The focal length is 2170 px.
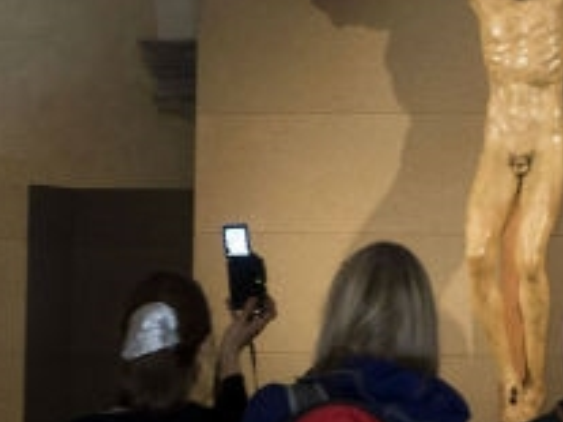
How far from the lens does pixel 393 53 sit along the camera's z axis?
776 centimetres

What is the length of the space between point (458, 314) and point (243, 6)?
4.40 feet

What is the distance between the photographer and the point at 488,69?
23.2 ft

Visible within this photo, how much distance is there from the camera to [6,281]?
7.84 meters

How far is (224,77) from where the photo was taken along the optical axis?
7.76 m

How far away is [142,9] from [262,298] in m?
4.00

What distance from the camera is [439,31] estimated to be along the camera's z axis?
7756 mm

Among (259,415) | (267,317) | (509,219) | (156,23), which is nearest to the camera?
(259,415)

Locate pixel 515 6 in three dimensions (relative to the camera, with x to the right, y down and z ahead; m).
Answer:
(0.75, -0.66, 6.96)

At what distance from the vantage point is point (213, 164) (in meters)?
7.71

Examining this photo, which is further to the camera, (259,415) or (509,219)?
(509,219)

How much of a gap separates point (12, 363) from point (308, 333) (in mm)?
1095

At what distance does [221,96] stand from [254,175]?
1.02 feet

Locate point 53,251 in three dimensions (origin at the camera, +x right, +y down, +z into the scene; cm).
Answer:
(-84, 15, 800)

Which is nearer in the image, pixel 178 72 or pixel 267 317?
pixel 267 317

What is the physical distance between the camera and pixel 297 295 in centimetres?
765

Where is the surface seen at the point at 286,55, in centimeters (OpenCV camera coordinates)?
(2, -55, 776)

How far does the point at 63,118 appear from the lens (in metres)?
8.35

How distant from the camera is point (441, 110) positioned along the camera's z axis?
7.72m

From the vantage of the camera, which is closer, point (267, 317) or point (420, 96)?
point (267, 317)

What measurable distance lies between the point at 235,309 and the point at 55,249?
3.50 metres

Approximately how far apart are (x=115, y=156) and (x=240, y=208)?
0.87 m

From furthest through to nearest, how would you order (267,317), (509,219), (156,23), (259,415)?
(156,23) > (509,219) > (267,317) > (259,415)
